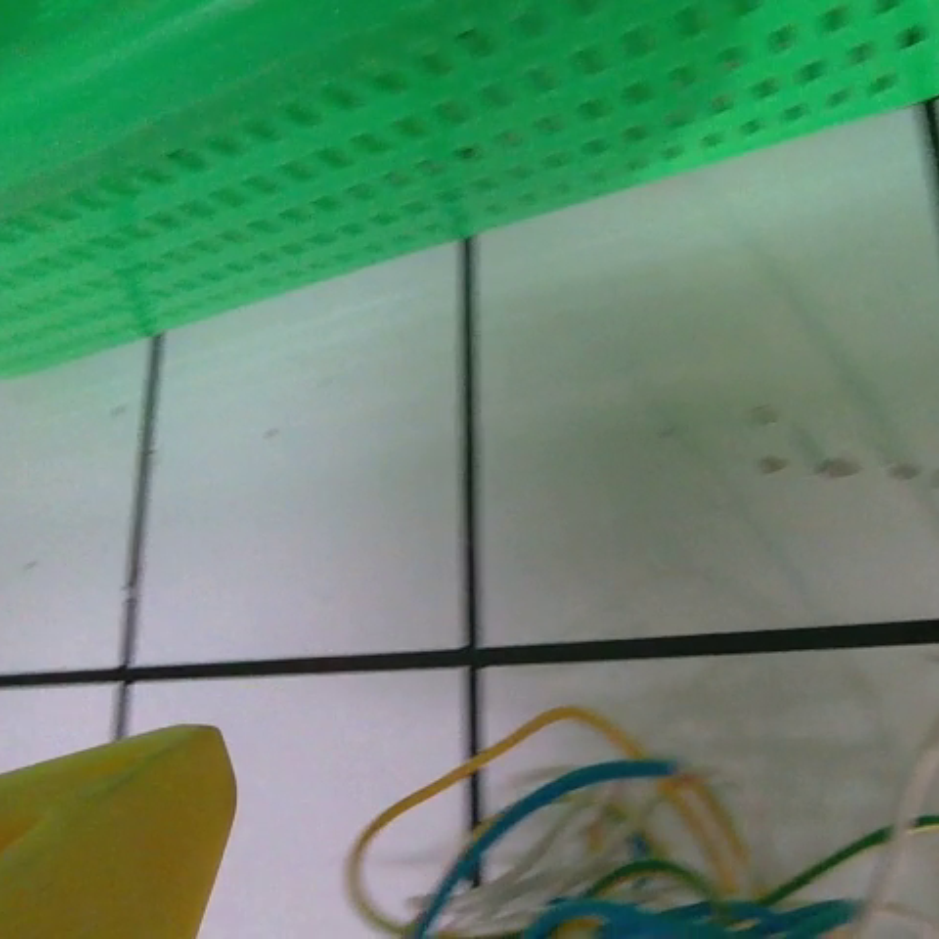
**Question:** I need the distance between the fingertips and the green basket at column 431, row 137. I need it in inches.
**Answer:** 3.9 inches from the fingertips.

